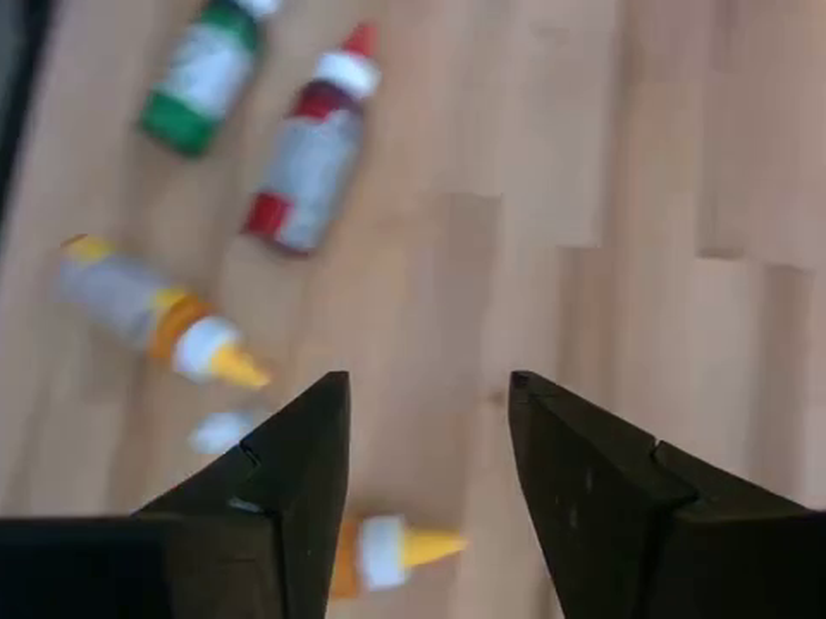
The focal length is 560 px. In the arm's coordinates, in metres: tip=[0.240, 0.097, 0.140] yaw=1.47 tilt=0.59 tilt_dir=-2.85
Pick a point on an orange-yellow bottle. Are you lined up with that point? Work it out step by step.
Orange-yellow bottle: at (157, 318)
Where the gripper would land: (494, 407)
Error right in the image ≈ -0.146 m
Error up in the image ≈ 0.040 m
Image right, in the arm's axes = (cos(yaw), sin(yaw)) = (cos(1.47), sin(1.47)) = (0.101, 0.995)
Image up, in the arm's axes = (-sin(yaw), cos(yaw)) = (-0.995, 0.101)
Move = error right * image right + error up * image up = -0.146 * (0.101, 0.995) + 0.040 * (-0.995, 0.101) = (-0.055, -0.141) m
Goal = tip + move = (0.240, 0.097) + (-0.055, -0.141) = (0.185, -0.044) m
Distance to move = sqrt((-0.055)^2 + (-0.141)^2) = 0.151 m
Lined up (within 0.02 m)? 0.151 >= 0.02, so no
